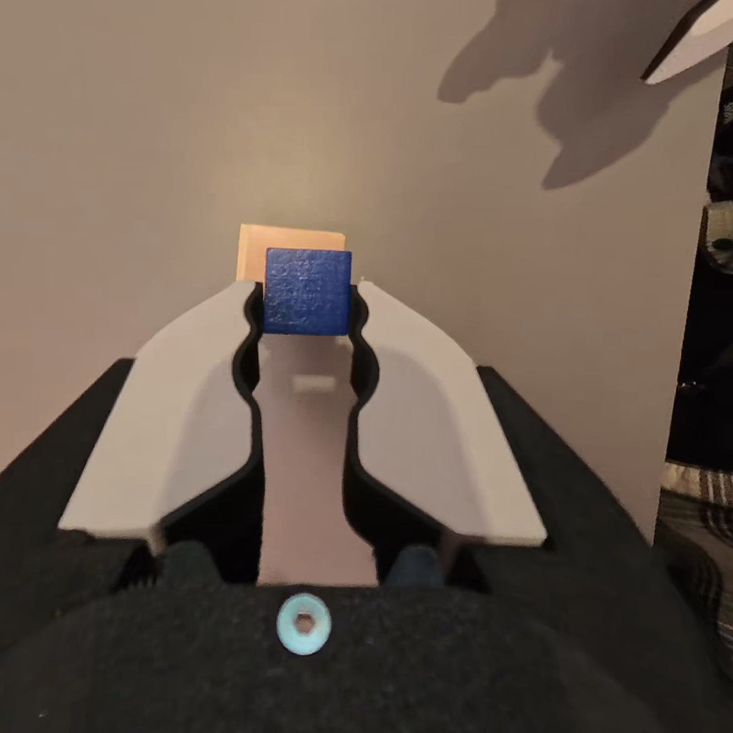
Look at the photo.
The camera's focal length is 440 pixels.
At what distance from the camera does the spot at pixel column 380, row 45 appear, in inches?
About 9.6in
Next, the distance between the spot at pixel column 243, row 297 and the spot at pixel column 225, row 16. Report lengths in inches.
About 8.9in
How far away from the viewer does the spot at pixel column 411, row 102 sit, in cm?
About 25.2cm
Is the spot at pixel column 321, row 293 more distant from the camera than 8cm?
Yep
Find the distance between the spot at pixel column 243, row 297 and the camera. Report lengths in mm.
About 109mm
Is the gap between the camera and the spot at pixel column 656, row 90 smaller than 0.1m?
Nope
